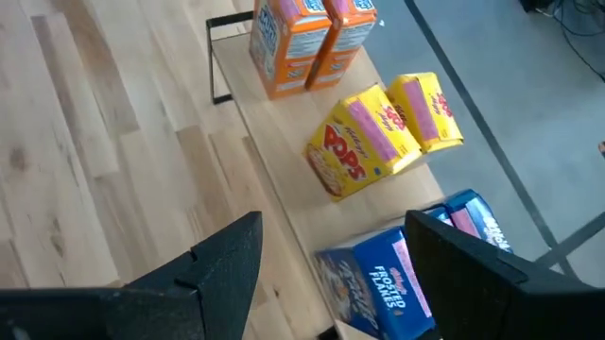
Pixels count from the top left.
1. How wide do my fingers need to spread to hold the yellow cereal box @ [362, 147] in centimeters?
~7.0 cm
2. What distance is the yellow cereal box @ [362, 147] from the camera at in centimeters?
~25.6 cm
